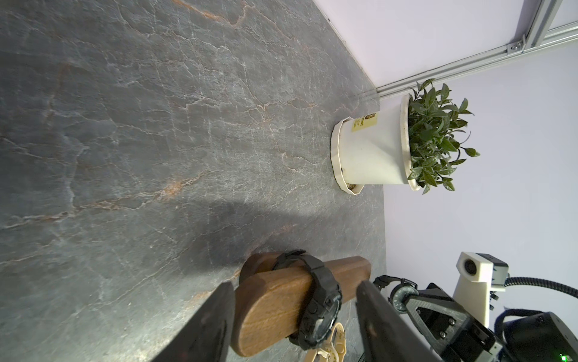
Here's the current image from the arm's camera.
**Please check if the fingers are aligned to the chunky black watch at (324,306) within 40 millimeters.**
no

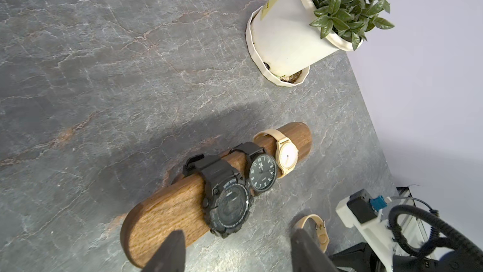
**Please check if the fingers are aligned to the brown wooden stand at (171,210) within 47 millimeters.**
no

